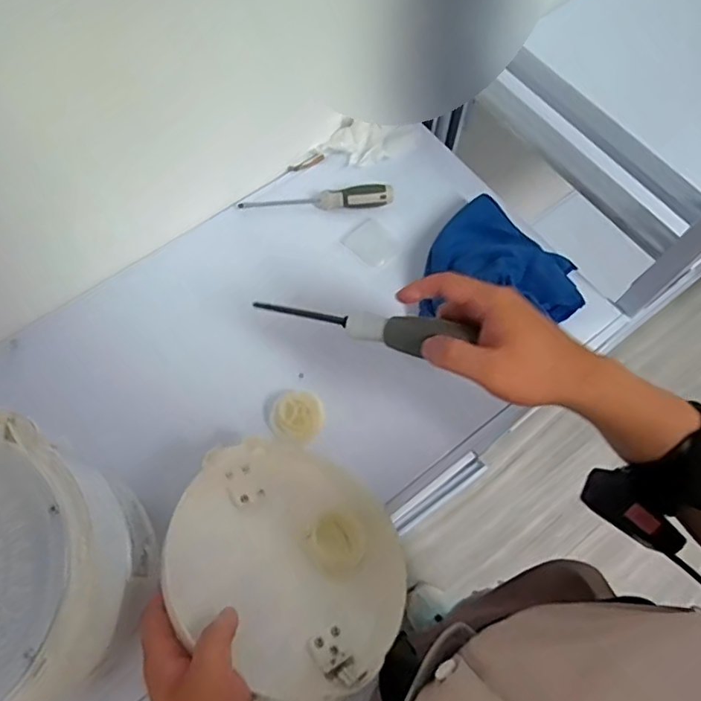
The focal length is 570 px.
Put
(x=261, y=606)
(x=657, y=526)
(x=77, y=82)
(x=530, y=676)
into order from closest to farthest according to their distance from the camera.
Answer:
(x=530, y=676) < (x=657, y=526) < (x=261, y=606) < (x=77, y=82)

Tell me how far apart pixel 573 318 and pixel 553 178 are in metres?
0.170

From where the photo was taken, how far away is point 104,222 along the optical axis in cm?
78.8

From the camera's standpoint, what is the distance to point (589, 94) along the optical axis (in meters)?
0.643

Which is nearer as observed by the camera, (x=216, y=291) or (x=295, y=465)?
(x=295, y=465)

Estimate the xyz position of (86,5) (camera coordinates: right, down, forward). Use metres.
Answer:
(-0.322, -0.422, 0.685)

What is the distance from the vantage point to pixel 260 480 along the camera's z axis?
0.528 meters

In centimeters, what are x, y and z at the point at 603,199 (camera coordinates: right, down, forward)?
(26.8, -16.0, 60.8)

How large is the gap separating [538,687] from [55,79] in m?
0.801

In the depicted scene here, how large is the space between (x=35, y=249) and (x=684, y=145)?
78.2 cm

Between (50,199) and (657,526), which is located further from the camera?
(50,199)

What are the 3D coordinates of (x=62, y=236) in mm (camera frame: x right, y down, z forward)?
(-390, -155, 767)

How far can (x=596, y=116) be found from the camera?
645 mm

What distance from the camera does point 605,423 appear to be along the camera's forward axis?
408mm

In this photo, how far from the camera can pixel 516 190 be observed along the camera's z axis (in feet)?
2.286

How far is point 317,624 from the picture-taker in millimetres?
473

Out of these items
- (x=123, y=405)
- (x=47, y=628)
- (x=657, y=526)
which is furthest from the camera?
(x=123, y=405)

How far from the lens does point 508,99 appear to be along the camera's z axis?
65.8 cm

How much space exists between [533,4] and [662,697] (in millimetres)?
685

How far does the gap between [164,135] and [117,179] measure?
0.090m

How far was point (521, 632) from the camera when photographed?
0.365m

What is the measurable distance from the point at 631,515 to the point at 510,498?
1.113 metres

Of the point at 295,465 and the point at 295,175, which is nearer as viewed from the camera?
the point at 295,465
